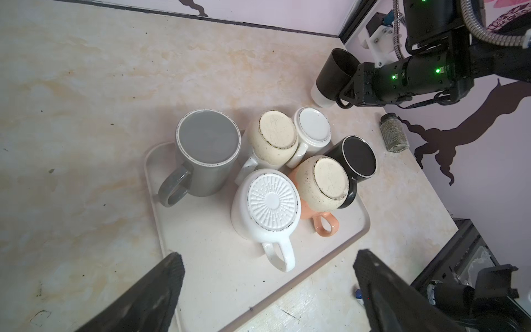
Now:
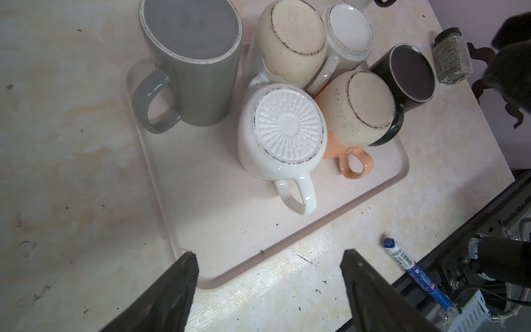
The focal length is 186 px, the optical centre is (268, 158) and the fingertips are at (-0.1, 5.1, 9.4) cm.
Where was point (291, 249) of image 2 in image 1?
[276, 305]
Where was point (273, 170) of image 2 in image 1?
[261, 235]
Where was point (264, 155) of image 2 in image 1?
[255, 225]
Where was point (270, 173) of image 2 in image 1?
[259, 238]
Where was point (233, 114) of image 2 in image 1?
[228, 187]
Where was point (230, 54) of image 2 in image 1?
[233, 158]
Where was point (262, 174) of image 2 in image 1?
[252, 238]
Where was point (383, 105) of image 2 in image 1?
[340, 181]
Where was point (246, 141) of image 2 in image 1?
[241, 214]
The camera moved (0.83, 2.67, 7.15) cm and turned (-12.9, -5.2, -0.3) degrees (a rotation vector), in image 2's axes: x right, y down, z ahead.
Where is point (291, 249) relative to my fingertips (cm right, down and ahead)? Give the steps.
Same point in image 1: (276, 305)
Lens distortion: small
Corrected for the turn = (276, 305) rotated by (12.9, 5.2, 0.3) degrees = (290, 247)
Parallax in y = 247 - 249 = -2 px, too small to triangulate
Depth by eye ≈ 24.6 cm
Right of the camera ≈ 3.0 cm
Down from the camera ≈ 11.3 cm
Offset = (right, down, depth) - fingertips = (3.0, 11.3, 24.6) - (-0.1, 5.1, 9.4) = (3.1, 6.2, 15.2) cm
Would closing now pinch that exact spot? no
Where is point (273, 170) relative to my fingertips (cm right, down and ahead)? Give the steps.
Same point in image 1: (261, 235)
Lens distortion: small, but non-square pixels can throw off triangulation
Depth by eye ≈ 17.1 cm
Right of the camera = (x - centre x) · depth / focal length = (273 - 268) · 17.1 / 186 = 0.5 cm
Down from the camera = (y - centre y) · depth / focal length = (170 - 158) · 17.1 / 186 = 1.1 cm
Offset = (right, down, depth) - fingertips = (0.5, 1.1, 17.1) - (-0.1, 5.1, 9.4) = (0.6, -4.0, 7.7) cm
Would closing now pinch that exact spot? no
